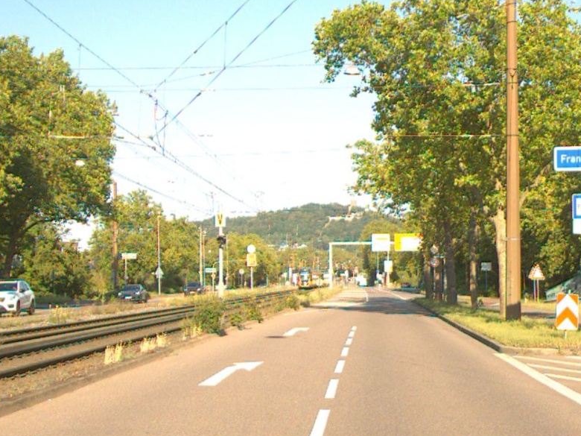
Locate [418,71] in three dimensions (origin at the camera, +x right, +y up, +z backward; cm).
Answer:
(456, 495, -4292)

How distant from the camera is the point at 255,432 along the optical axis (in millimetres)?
12469

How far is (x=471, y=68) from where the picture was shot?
43.0 metres

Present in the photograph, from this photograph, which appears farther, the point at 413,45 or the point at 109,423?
the point at 413,45

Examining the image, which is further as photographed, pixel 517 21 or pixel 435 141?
pixel 435 141

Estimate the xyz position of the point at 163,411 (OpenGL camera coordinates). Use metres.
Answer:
(-1.50, -2.20, -14.47)

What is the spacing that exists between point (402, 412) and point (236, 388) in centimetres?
379

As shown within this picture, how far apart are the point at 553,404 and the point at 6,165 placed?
61587 millimetres

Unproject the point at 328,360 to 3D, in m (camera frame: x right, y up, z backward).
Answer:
(0.74, -2.70, -23.94)

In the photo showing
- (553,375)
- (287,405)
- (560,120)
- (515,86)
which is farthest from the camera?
(515,86)

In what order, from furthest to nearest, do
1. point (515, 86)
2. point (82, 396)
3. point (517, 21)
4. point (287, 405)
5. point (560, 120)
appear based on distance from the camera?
1. point (515, 86)
2. point (517, 21)
3. point (560, 120)
4. point (82, 396)
5. point (287, 405)

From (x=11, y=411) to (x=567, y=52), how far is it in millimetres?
32233

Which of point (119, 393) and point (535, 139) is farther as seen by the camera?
point (535, 139)

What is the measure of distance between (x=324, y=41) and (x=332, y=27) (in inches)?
47.4

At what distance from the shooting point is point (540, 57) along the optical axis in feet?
146

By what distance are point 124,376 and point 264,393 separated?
11.8 ft

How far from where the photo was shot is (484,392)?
17.0 metres

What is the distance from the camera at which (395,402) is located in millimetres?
15589

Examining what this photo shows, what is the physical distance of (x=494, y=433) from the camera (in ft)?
40.6

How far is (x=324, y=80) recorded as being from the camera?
47579 mm

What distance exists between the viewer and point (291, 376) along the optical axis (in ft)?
64.6

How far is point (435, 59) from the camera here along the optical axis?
142ft

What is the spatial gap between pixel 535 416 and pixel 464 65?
99.5 feet
